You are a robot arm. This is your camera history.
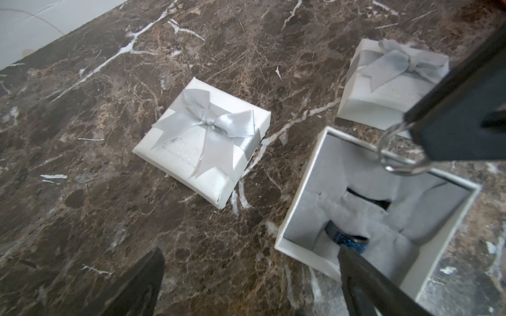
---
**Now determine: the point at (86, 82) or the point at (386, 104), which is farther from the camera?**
The point at (86, 82)

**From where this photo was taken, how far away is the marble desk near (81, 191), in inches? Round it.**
About 6 inches

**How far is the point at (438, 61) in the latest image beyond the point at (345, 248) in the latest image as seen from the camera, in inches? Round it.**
About 2 inches

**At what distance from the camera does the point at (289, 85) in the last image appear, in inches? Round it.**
About 7 inches

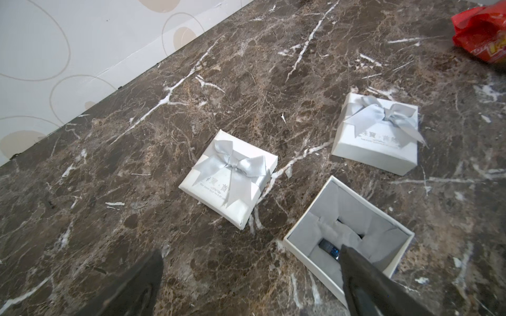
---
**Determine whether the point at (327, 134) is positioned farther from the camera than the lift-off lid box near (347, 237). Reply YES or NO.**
YES

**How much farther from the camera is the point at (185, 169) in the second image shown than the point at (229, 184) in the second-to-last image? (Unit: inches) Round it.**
4 inches

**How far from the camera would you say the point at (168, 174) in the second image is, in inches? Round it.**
About 9 inches

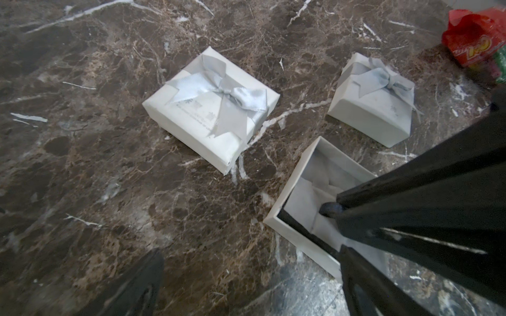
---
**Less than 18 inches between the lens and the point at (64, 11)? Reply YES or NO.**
YES

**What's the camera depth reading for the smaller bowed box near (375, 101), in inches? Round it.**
About 7 inches

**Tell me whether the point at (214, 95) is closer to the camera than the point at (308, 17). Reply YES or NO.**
YES

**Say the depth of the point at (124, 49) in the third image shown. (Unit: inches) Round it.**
About 7 inches

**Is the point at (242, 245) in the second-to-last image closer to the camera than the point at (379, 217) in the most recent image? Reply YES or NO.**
NO

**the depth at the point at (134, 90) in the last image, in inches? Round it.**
About 7 inches

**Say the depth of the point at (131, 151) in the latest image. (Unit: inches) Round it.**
About 6 inches

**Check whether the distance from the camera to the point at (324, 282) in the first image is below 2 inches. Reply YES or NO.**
NO

